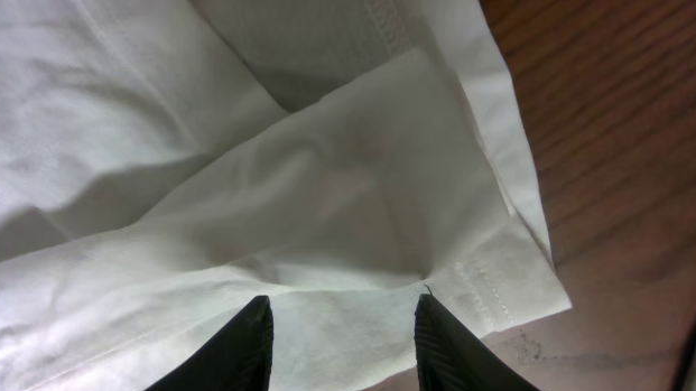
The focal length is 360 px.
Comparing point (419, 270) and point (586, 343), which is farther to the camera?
point (586, 343)

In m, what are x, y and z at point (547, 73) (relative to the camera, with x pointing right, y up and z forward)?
(0.053, 0.032, 0.096)

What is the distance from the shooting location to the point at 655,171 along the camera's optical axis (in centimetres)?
10.6

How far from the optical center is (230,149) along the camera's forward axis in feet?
0.334

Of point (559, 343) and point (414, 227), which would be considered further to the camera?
point (559, 343)

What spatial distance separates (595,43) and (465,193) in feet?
0.164

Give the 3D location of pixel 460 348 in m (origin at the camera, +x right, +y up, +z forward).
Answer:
(0.020, -0.028, 0.066)

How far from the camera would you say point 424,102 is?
0.094m

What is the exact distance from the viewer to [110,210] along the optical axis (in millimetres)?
115

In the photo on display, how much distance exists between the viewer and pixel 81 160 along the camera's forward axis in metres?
0.107

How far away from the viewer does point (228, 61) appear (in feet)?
0.319

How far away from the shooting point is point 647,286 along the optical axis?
123 millimetres

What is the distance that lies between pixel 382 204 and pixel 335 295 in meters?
0.041

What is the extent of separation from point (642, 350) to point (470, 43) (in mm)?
130

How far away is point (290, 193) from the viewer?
3.92 inches

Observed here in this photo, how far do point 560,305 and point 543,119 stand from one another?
0.065m

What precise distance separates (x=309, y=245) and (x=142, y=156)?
0.190ft

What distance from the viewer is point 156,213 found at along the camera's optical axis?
0.345 feet

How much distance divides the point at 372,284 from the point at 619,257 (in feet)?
0.268

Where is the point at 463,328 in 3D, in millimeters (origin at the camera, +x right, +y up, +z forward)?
(24, -27, 75)

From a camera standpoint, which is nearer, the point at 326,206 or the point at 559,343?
the point at 326,206
